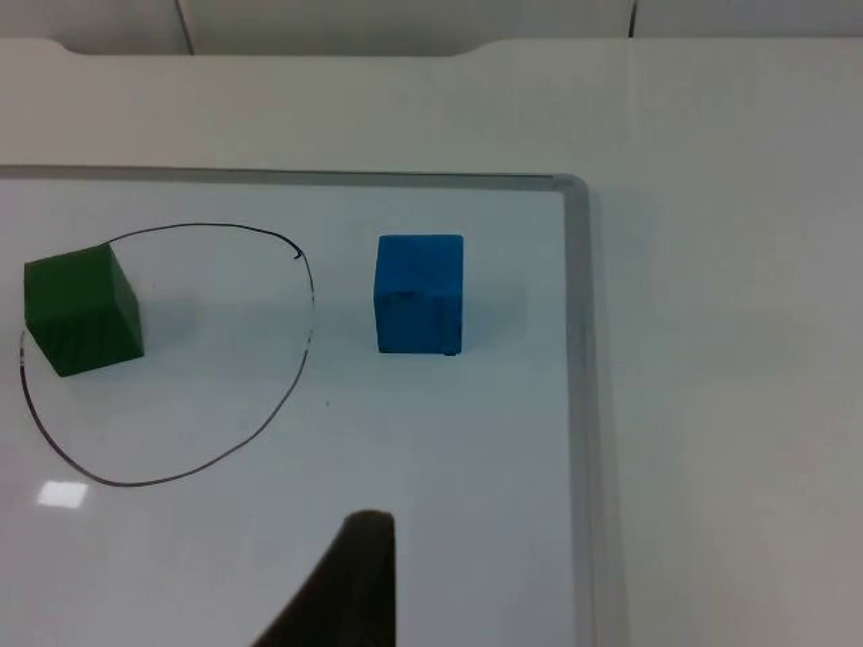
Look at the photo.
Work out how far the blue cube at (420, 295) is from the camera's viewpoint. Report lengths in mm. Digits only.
448
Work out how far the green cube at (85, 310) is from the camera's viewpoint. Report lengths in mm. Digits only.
451
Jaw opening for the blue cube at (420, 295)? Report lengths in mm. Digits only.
49
